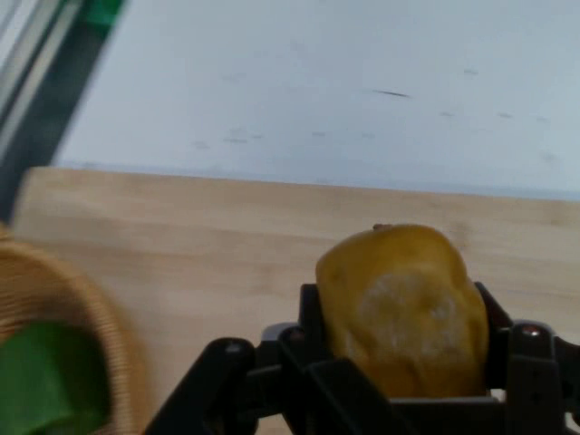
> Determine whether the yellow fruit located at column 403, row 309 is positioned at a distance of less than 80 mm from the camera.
no
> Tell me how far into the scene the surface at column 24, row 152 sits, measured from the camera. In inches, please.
about 21.3 in
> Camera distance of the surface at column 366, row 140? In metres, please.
about 0.465 m
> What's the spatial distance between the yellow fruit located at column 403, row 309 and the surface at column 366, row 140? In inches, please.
about 13.3 in
